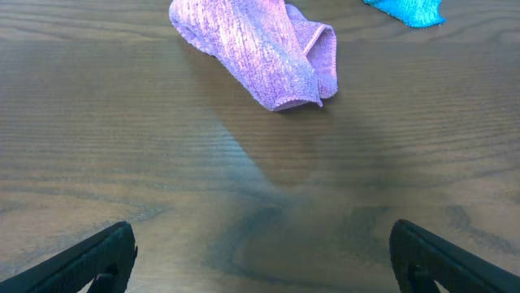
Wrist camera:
To slide the blue cloth near (416, 12) toward the centre of the photo, which side of it should I push, right or left?
[a] left
[b] right
=> b
Does the left half of the photo contain less or more of the blue cloth near (416, 12) than the right half?
[a] more
[b] less
=> b
